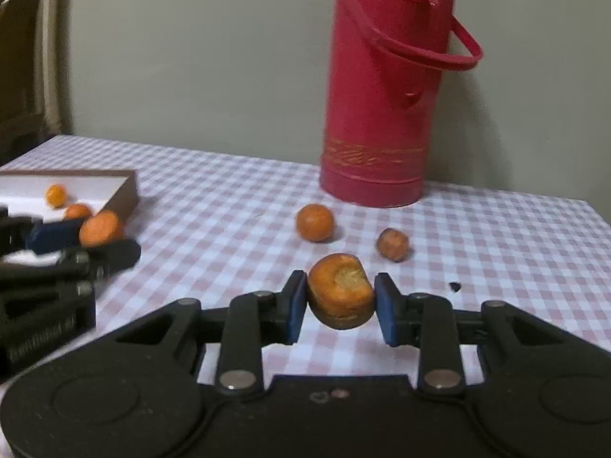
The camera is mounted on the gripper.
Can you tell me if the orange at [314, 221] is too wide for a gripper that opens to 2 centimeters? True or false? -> True.
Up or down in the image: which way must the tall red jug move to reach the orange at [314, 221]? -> Down.
